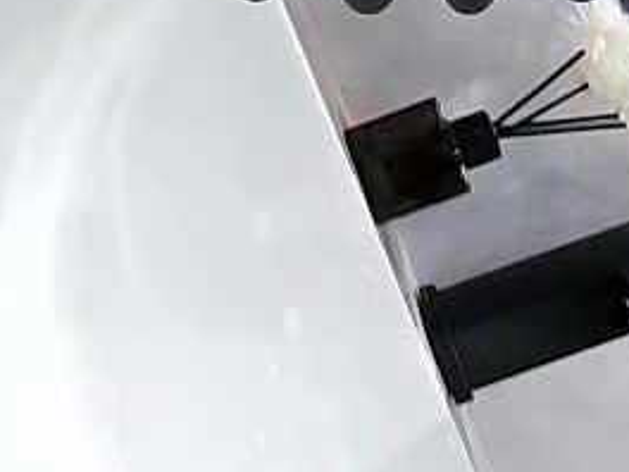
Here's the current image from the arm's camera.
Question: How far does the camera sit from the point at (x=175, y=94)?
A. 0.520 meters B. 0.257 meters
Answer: B

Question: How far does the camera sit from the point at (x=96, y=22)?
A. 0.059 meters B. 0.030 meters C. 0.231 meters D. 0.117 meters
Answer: C

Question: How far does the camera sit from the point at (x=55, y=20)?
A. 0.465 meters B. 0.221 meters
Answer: B

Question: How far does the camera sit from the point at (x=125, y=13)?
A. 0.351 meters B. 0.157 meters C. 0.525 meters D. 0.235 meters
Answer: D

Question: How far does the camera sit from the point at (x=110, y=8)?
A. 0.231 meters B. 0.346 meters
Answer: A

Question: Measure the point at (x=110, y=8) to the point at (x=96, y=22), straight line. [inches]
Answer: 0.2 inches

